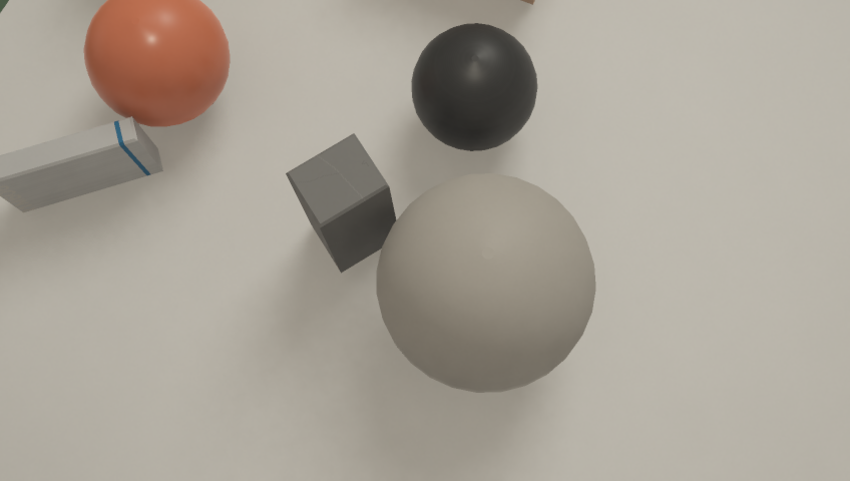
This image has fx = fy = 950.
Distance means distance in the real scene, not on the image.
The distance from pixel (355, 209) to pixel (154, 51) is 0.09 m.
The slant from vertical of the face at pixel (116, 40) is 68°.
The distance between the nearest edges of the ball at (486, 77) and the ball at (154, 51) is 0.06 m.
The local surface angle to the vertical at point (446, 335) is 42°.
